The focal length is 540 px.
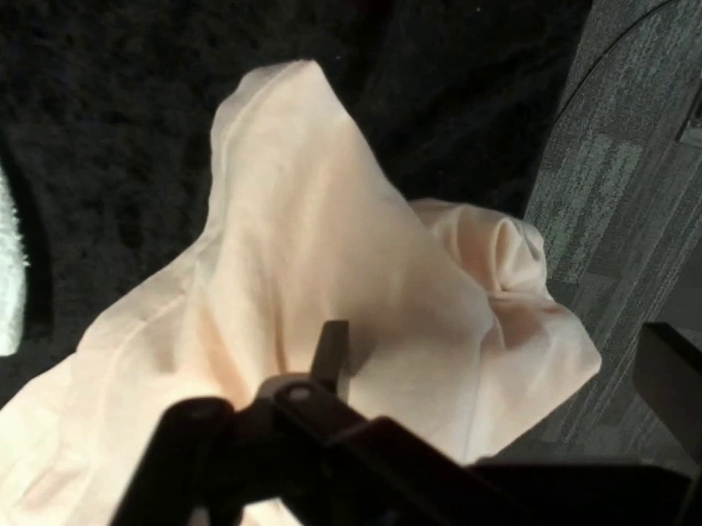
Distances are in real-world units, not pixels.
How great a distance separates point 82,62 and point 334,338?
133mm

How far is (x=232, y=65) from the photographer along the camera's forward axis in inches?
7.61

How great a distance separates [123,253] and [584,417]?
158.1cm

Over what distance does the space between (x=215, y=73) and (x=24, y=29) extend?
6.1 centimetres

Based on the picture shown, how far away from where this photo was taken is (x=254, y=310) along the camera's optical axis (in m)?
0.176

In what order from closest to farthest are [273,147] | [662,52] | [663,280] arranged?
1. [273,147]
2. [662,52]
3. [663,280]

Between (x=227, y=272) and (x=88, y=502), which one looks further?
(x=88, y=502)

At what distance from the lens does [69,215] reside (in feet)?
0.710

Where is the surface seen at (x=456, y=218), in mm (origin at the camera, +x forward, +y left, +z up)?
(190, -38, 16)

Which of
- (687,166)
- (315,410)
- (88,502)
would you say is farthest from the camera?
(687,166)

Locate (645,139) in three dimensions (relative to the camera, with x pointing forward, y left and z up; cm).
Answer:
(111.7, -63.7, 26.7)

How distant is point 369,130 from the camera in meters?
0.206

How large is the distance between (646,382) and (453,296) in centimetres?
6.1

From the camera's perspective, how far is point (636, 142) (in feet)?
3.669

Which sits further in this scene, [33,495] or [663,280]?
[663,280]

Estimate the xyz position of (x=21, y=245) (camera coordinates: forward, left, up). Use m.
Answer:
(0.208, 0.120, 0.007)

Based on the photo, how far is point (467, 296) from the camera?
0.538 feet

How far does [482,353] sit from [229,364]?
0.083 m

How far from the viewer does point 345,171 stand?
175 mm

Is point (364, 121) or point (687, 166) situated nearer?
point (364, 121)

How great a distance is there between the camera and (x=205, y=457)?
9.6 centimetres

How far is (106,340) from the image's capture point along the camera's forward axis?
20.6cm

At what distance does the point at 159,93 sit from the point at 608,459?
1.799 meters
